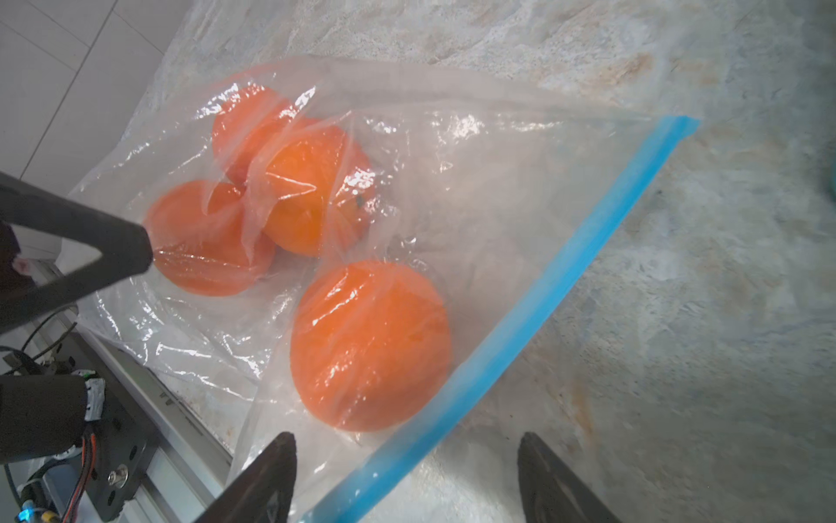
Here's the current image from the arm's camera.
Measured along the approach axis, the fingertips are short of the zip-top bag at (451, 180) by 15 cm.
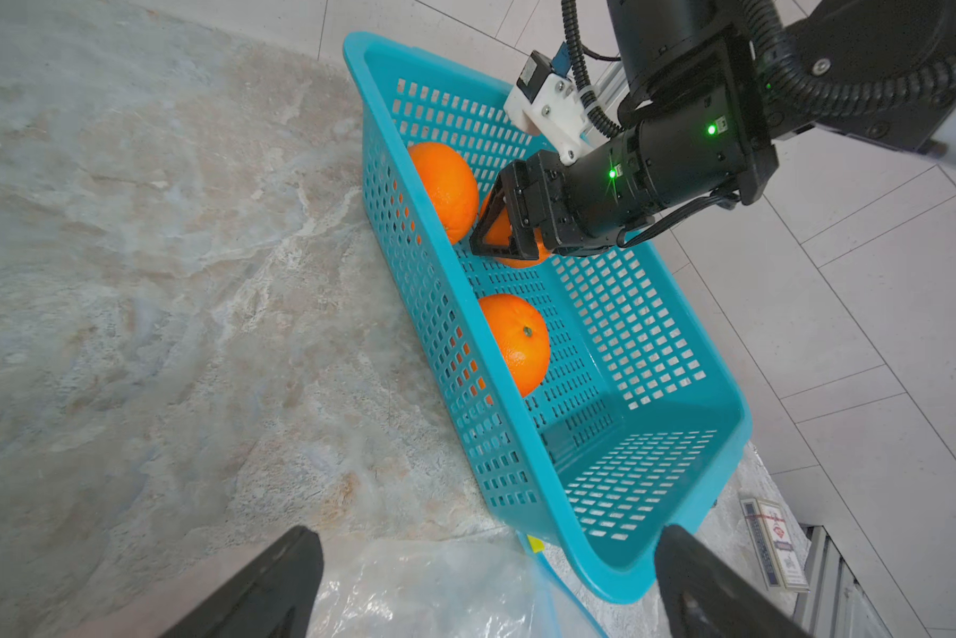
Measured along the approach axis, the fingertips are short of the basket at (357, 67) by 20 cm.
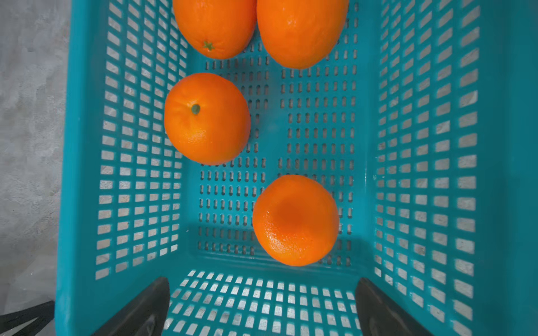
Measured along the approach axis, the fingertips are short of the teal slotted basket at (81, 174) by 5 cm.
